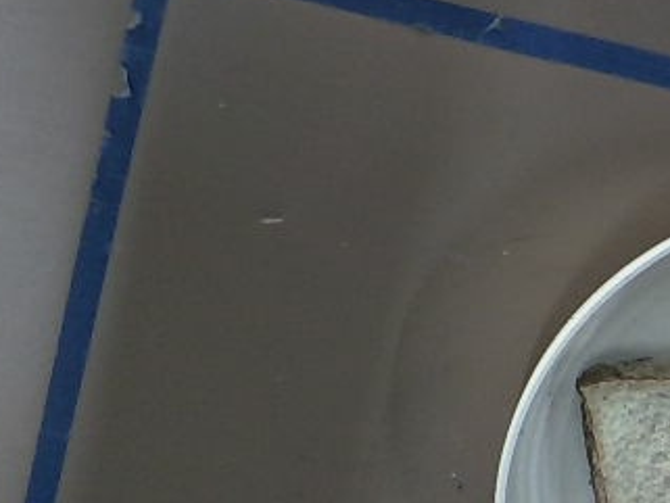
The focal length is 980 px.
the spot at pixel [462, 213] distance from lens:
300 millimeters
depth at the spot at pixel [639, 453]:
305 millimeters
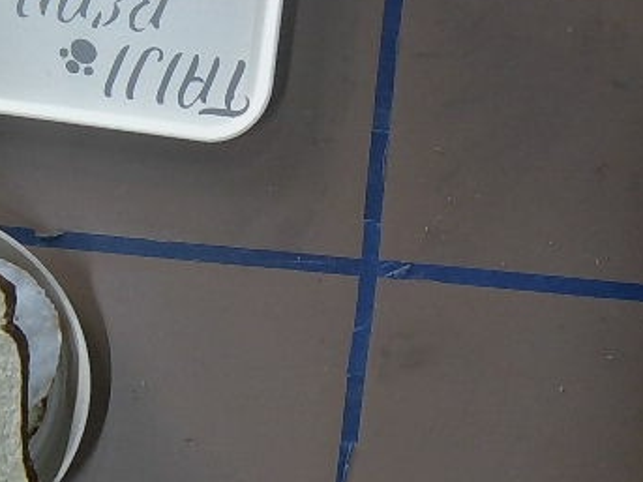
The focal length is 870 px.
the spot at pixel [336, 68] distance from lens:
486 millimeters
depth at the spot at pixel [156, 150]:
485 millimeters
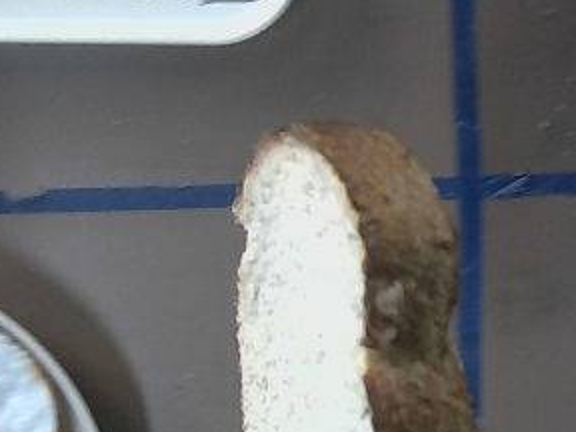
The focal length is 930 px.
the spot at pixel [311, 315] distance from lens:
180 millimeters
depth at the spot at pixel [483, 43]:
363 millimeters
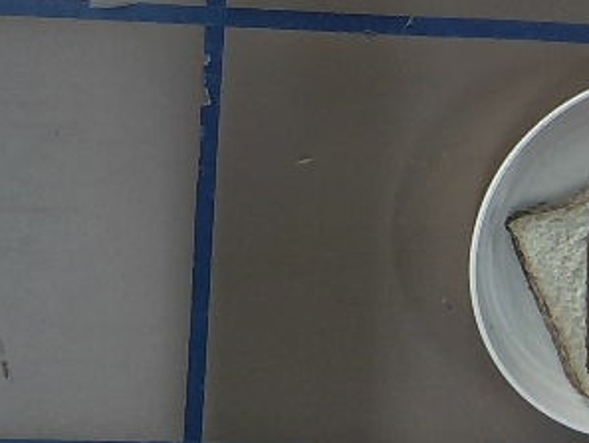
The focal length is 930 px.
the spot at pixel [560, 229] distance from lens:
491 millimeters
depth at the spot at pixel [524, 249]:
497 millimeters
